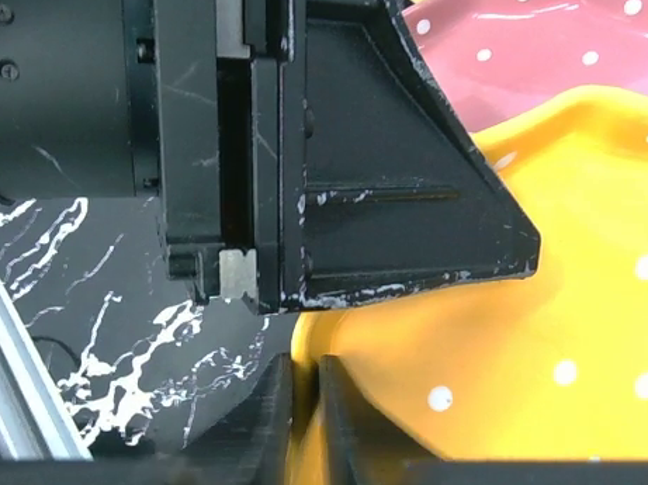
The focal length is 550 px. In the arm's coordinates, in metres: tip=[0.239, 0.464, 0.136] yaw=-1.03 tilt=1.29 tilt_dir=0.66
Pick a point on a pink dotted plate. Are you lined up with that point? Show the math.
Pink dotted plate: pixel (508, 38)
Going straight down, the gripper lands at: (305, 368)
Error right in the image ≈ 0.071 m
Error up in the image ≈ 0.170 m
Image right, in the arm's axes = (cos(yaw), sin(yaw)) = (cos(-1.03), sin(-1.03)) = (0.515, -0.857)
Image up, in the arm's axes = (-sin(yaw), cos(yaw)) = (0.857, 0.515)
Move = error right * image right + error up * image up = 0.071 * (0.515, -0.857) + 0.170 * (0.857, 0.515) = (0.182, 0.027) m
New position = tip + move = (0.239, 0.464) + (0.182, 0.027) = (0.421, 0.491) m
Distance to move = sqrt(0.182^2 + 0.027^2) = 0.184 m
Lined up (within 0.02 m)? 0.184 >= 0.02, so no
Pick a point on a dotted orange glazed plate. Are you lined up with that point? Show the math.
Dotted orange glazed plate: pixel (617, 354)
Going straight down, the gripper lands at: (305, 368)
Error right in the image ≈ 0.081 m
Error up in the image ≈ 0.006 m
Image right, in the arm's axes = (cos(yaw), sin(yaw)) = (cos(-1.03), sin(-1.03)) = (0.515, -0.857)
Image up, in the arm's axes = (-sin(yaw), cos(yaw)) = (0.857, 0.515)
Move = error right * image right + error up * image up = 0.081 * (0.515, -0.857) + 0.006 * (0.857, 0.515) = (0.047, -0.066) m
New position = tip + move = (0.239, 0.464) + (0.047, -0.066) = (0.286, 0.398) m
Distance to move = sqrt(0.047^2 + (-0.066)^2) = 0.081 m
Lined up (within 0.02 m)? 0.081 >= 0.02, so no
